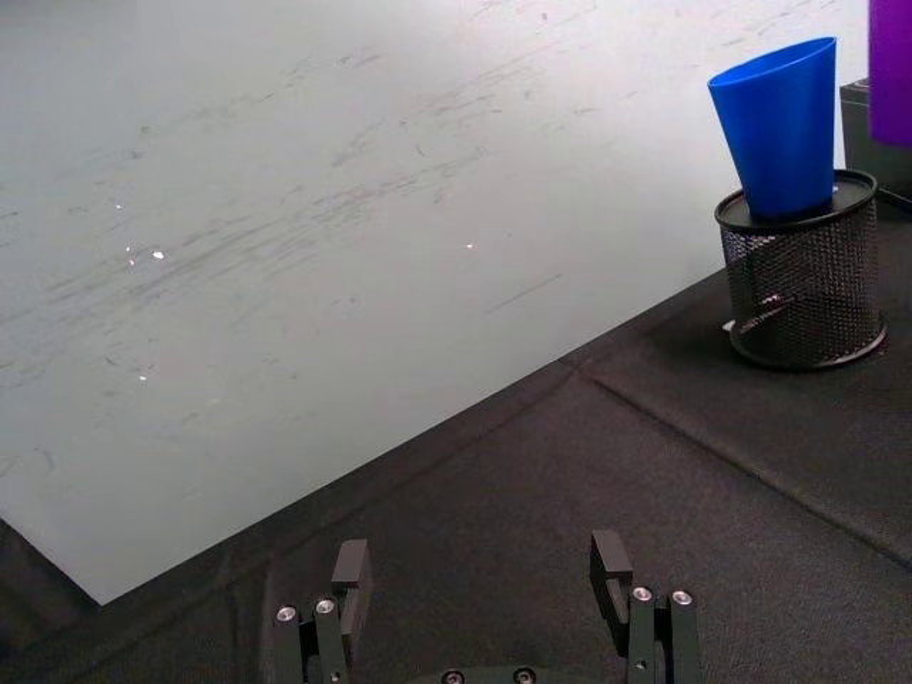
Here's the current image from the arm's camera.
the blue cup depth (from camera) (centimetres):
29.3
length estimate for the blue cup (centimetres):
9.5
